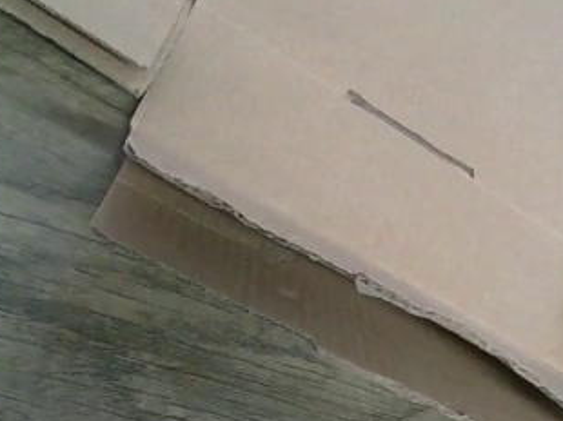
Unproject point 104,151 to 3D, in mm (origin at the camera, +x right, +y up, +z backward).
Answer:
(-50, 16, -210)

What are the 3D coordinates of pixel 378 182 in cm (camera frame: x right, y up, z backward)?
(3.4, 1.0, -25.1)

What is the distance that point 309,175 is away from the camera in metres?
0.24

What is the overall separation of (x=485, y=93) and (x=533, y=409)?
14.1 cm

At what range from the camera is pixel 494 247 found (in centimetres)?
26.4

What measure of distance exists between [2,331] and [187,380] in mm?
48

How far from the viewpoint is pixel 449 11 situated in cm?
31.8

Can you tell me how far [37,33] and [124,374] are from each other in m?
0.10

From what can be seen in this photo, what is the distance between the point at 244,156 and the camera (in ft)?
0.75

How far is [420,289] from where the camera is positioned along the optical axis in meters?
0.24

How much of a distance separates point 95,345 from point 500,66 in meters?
0.22

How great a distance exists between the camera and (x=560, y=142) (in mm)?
316

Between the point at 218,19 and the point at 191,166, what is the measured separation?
0.06m

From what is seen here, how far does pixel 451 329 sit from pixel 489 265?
4.1 cm

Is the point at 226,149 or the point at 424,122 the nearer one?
the point at 226,149

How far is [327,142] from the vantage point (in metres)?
0.25

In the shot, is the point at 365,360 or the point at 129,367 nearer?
the point at 129,367

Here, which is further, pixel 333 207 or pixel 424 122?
pixel 424 122

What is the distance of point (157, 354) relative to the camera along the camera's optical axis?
0.19 meters

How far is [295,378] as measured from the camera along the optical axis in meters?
0.20

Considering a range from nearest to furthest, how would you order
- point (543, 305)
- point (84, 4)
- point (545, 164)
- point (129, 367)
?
1. point (129, 367)
2. point (84, 4)
3. point (543, 305)
4. point (545, 164)

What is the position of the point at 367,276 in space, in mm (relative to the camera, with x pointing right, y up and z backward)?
(28, -21, -226)

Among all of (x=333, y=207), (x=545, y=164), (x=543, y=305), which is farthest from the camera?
(x=545, y=164)
